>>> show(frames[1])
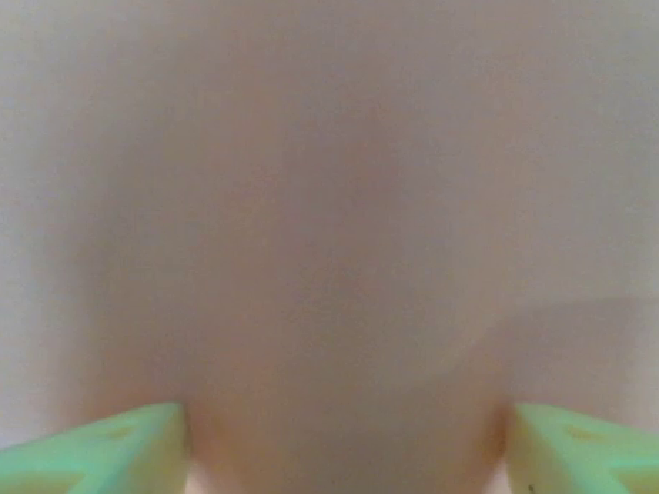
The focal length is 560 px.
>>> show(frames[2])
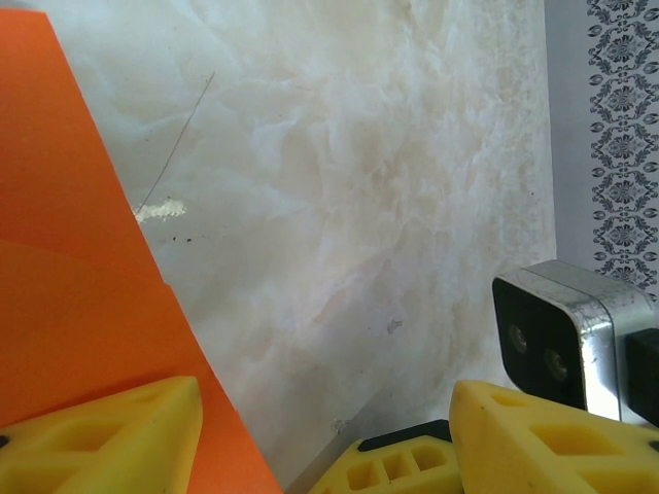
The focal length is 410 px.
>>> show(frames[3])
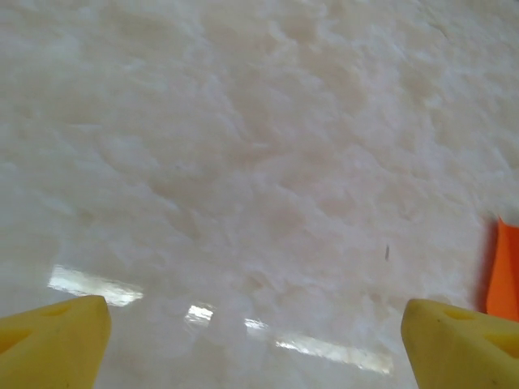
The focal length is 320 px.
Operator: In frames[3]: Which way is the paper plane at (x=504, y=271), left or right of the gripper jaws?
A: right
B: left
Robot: A
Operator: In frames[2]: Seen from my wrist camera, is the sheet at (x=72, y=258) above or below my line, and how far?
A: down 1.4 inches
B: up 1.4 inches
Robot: B
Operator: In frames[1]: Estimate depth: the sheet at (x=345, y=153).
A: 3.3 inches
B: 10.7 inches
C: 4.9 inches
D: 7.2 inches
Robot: A
